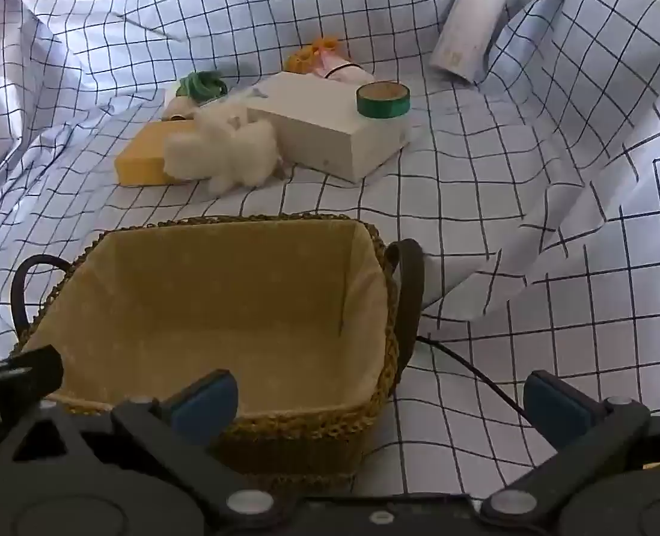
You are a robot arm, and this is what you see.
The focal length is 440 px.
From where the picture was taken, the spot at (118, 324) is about 32.9 centimeters away.
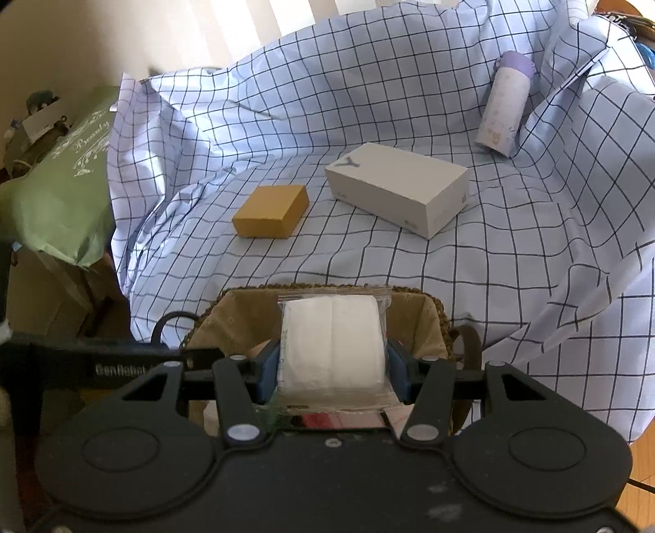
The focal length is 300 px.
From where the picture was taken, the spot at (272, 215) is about 39.7 centimeters away.
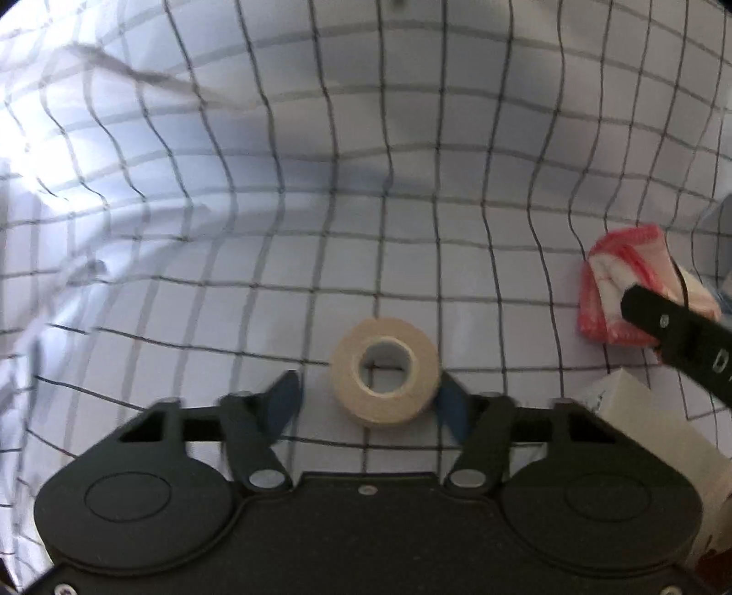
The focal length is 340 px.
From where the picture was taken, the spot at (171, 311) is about 17.5 centimeters away.
